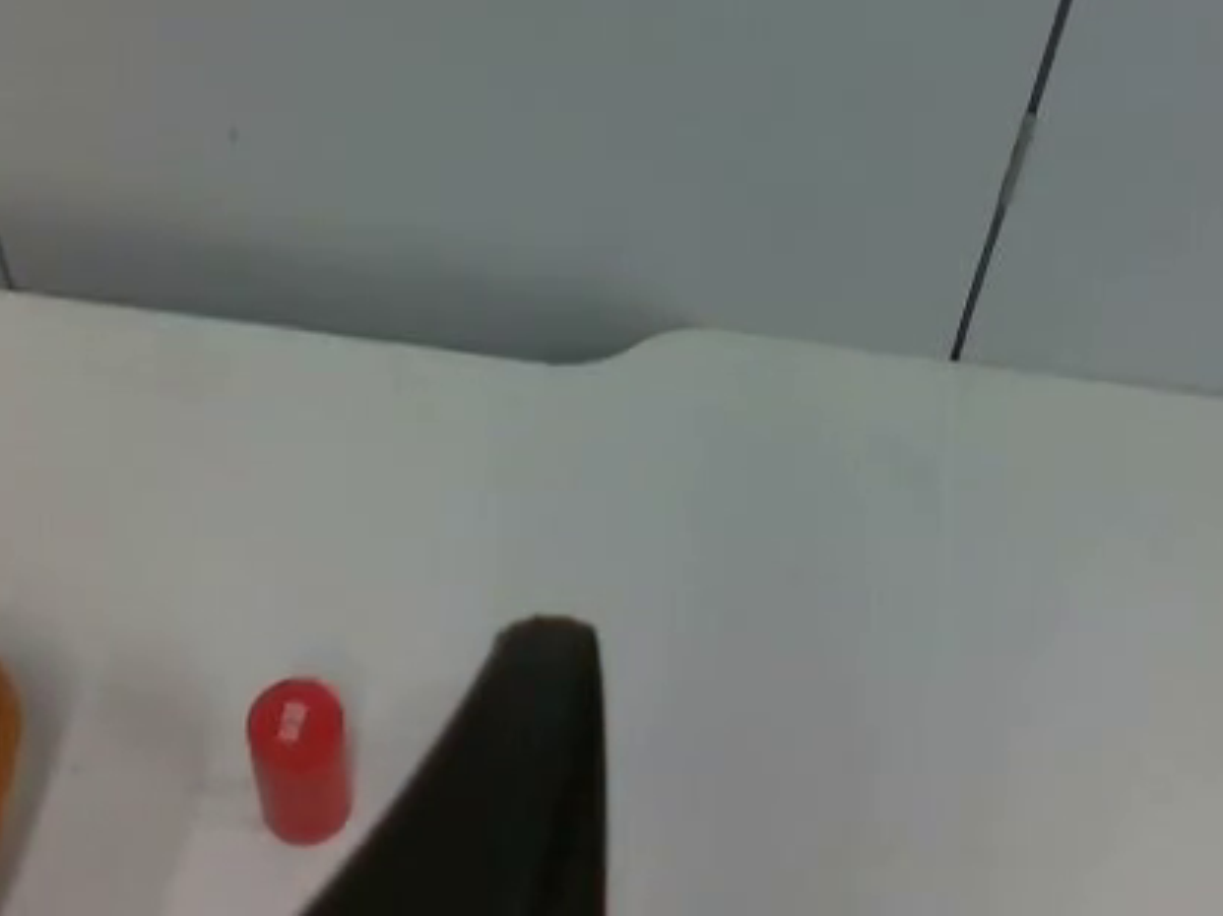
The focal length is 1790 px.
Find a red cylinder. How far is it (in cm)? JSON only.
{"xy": [299, 760], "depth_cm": 54.6}
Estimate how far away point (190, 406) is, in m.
0.704
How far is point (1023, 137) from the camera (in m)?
0.641
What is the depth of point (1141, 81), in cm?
61.4
